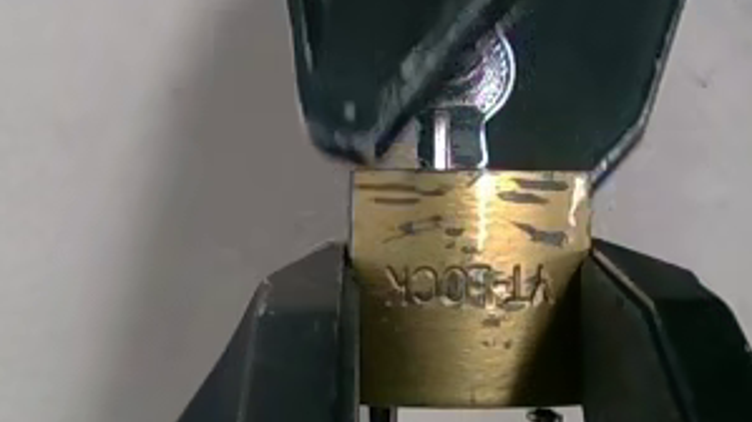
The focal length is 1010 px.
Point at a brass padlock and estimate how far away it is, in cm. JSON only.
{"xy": [466, 254], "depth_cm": 9.2}
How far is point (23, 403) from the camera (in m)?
0.19
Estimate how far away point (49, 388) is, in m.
0.19
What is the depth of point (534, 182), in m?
0.09
